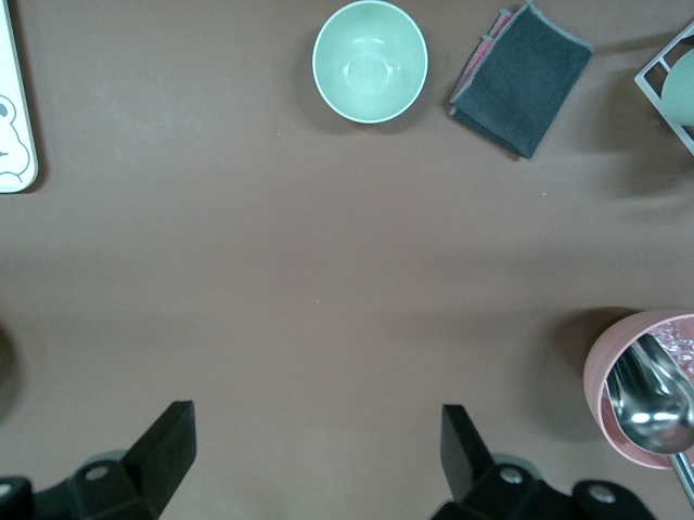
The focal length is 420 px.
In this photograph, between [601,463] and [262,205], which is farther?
[601,463]

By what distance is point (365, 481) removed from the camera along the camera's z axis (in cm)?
59.1

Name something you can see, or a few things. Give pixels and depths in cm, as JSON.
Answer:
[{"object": "metal spoon", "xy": [650, 391], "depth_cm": 51.1}]

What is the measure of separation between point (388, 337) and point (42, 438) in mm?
494

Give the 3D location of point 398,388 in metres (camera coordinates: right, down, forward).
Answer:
(0.065, 0.169, 0.560)

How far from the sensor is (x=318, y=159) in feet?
1.623

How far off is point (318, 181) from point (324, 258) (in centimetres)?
9.4

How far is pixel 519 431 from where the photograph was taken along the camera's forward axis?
57.7cm

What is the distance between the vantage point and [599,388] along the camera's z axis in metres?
0.481

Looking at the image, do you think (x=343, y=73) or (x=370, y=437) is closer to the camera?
(x=343, y=73)

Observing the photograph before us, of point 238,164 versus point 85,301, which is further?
point 85,301

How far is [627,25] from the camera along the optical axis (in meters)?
0.467

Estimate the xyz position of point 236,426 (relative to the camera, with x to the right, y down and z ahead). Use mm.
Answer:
(-154, 225, 570)

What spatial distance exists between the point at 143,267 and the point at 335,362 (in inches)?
10.66

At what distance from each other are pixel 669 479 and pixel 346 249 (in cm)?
56.9

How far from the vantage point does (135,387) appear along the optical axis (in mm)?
555

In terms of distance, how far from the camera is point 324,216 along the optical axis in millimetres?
509

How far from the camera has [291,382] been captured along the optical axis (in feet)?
1.826
